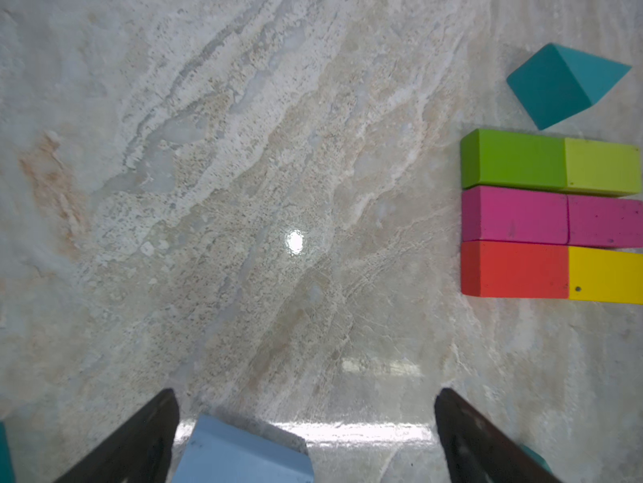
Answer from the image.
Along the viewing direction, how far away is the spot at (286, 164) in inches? Roughly 5.8 inches from the viewpoint.
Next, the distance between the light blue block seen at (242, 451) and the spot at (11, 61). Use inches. My estimate is 8.0 inches.
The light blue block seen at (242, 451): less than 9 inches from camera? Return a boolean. true
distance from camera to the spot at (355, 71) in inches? Around 6.4 inches.
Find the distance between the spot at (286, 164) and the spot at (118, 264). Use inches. Roughly 3.8 inches.
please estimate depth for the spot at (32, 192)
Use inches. About 4.7 inches.
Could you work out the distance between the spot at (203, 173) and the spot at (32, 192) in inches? Straight line: 3.0 inches.
